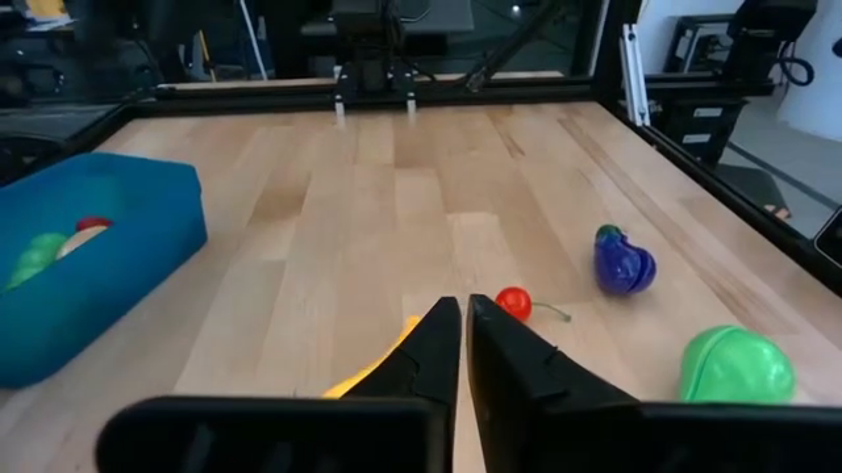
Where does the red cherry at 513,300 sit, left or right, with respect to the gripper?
Right
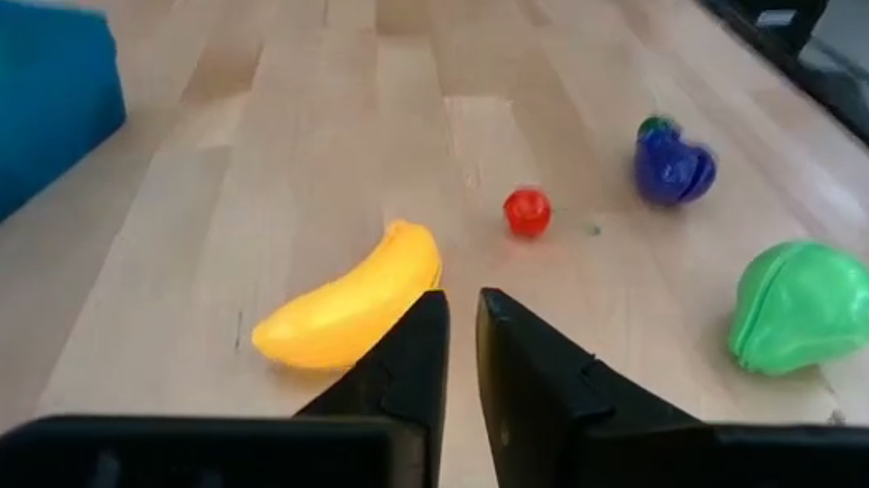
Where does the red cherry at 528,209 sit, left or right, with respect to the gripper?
Right
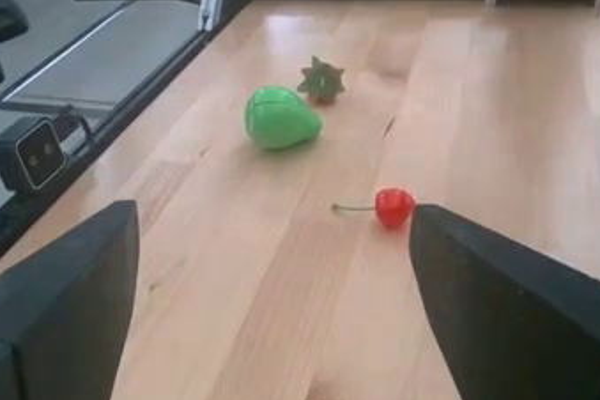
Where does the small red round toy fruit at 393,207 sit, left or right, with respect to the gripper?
Right
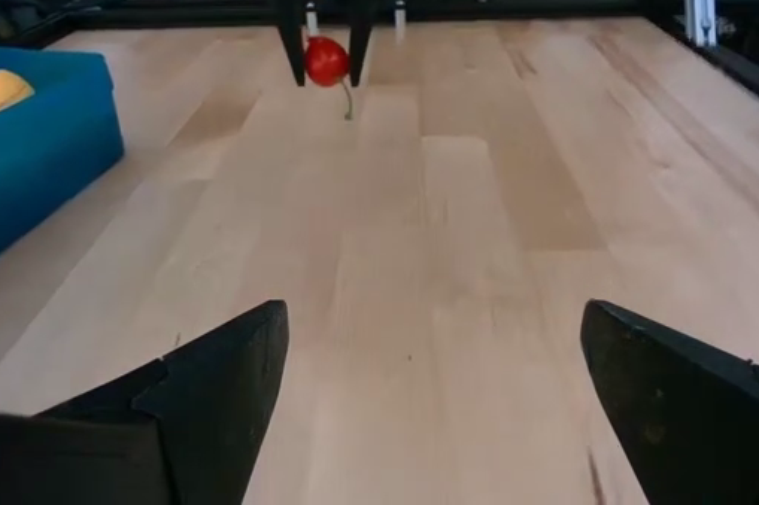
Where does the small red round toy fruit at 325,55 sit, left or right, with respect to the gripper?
Left
